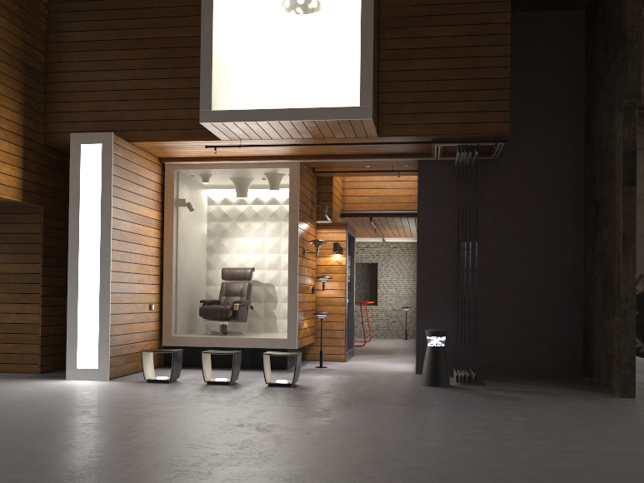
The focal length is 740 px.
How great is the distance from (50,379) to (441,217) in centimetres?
564

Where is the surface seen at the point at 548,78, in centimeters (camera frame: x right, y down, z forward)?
(314, -225, 1041)

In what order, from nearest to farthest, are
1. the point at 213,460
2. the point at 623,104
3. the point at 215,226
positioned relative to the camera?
the point at 213,460, the point at 623,104, the point at 215,226

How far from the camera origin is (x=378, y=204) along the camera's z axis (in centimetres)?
1360

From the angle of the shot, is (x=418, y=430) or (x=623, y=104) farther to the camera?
(x=623, y=104)

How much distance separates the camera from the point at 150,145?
32.5 ft

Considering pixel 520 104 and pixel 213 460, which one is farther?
pixel 520 104

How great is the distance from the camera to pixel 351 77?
1016cm

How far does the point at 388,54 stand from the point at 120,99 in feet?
11.6

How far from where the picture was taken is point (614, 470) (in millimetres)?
4578

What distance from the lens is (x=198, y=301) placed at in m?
12.0

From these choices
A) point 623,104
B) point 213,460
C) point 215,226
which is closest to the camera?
point 213,460

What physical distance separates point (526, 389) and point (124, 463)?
219 inches

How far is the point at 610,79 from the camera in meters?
8.89

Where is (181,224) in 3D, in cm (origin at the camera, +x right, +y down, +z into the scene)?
(-214, -26, 1120)

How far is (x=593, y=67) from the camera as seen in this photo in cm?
980

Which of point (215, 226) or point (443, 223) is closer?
point (443, 223)

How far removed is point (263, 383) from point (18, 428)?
3652 mm

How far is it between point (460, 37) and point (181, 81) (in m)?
3.57

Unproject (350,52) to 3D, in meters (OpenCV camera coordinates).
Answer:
(0.38, -2.56, 10.19)

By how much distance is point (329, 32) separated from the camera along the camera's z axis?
10.3 m

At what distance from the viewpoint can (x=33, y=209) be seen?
9830 millimetres

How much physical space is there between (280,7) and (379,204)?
4.41 m
